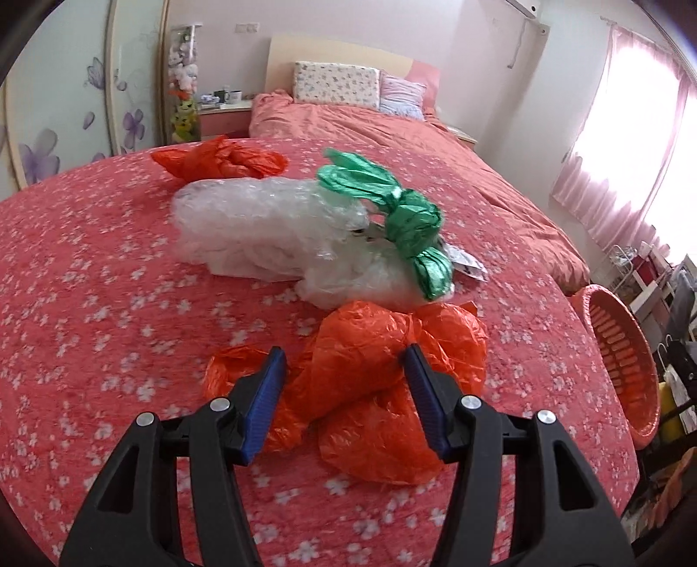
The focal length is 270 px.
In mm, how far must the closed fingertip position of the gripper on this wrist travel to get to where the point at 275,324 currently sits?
47

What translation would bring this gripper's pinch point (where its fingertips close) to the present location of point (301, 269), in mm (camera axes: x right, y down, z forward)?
(-24, -44, 14)

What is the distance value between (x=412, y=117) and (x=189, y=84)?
177.9 cm

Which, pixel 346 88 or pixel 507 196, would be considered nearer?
pixel 507 196

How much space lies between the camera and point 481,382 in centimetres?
12.9

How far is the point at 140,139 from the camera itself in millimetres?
1258

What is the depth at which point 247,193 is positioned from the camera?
0.415 feet

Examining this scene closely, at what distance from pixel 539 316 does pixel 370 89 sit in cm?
211.9

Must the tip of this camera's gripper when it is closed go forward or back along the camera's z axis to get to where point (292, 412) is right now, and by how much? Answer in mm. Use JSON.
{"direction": "back", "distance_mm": 24}

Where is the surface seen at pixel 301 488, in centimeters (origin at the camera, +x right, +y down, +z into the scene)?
(-2.0, 9.0, 9.4)

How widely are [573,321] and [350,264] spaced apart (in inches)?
10.10

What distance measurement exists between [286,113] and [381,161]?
133.7 cm

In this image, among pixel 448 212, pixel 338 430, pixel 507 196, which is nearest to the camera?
pixel 338 430

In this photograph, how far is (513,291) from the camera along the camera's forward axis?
0.218 meters

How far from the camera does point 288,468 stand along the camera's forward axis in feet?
0.327

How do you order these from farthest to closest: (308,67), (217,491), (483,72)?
(483,72), (308,67), (217,491)

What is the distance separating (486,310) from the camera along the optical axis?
19.3cm

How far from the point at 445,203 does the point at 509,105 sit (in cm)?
321.9

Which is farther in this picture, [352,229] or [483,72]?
[483,72]

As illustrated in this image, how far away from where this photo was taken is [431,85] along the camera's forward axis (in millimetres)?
1860

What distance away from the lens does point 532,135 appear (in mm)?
2037

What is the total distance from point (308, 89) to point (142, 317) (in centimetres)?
201.1

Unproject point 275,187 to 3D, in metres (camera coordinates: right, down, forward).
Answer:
(-0.038, -0.052, 0.132)

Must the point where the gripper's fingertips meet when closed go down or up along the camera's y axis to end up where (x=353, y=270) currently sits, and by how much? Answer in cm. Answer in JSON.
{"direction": "up", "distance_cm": 4.3}

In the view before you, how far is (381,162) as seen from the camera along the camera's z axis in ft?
1.130

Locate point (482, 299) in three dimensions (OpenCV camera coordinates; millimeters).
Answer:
(110, 11, 201)

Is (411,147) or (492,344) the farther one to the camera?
(411,147)
